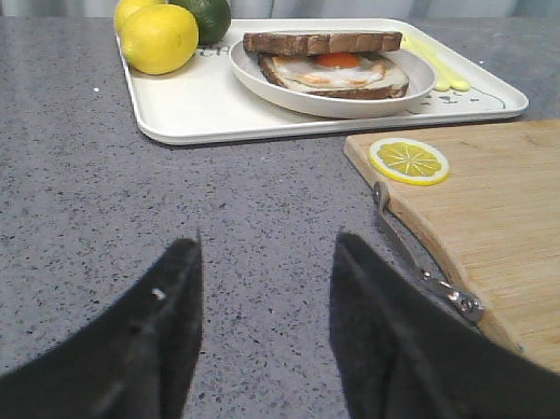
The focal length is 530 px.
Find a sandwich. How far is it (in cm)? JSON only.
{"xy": [336, 65], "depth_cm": 49.2}
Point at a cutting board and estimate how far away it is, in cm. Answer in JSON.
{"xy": [514, 226], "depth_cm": 33.6}
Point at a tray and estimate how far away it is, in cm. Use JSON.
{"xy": [196, 105], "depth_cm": 46.8}
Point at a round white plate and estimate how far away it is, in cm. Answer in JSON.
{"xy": [420, 72], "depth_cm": 52.1}
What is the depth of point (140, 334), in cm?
7.8
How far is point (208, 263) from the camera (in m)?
0.31
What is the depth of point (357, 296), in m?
0.10
